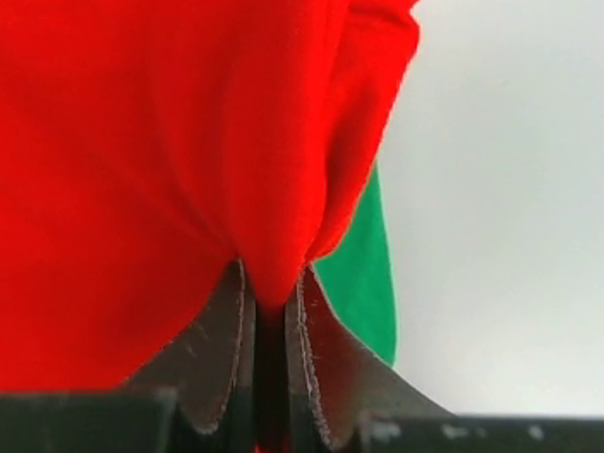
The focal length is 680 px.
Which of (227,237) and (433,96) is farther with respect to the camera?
(433,96)

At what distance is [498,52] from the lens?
0.37m

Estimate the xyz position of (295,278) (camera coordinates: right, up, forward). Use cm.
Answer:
(-0.1, -0.9, 12.5)

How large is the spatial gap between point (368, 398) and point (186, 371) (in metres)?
0.02

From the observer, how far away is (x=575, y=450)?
3.3 cm

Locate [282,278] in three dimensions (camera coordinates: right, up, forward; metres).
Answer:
(-0.004, -0.009, 0.124)

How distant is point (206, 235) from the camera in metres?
0.15

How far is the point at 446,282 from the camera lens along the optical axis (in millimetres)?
418

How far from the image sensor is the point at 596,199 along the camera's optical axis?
0.34m

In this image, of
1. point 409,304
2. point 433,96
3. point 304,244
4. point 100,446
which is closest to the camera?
point 100,446

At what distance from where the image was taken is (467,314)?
0.41 meters

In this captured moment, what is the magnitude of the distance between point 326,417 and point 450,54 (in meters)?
0.35

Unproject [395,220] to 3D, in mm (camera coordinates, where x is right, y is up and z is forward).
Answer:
(59, 4, 437)

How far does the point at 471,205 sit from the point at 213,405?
0.34m

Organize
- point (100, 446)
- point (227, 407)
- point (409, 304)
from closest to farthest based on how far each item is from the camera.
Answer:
point (100, 446) → point (227, 407) → point (409, 304)

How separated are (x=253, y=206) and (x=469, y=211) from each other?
29.1cm

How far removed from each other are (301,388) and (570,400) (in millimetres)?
337

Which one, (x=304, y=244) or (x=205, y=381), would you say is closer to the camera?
(x=205, y=381)

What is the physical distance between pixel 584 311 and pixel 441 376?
0.11m

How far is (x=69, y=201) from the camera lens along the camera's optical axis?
0.544ft

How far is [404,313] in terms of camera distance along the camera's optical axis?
44.4 centimetres

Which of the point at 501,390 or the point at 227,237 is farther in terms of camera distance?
the point at 501,390

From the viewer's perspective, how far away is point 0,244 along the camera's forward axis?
173mm
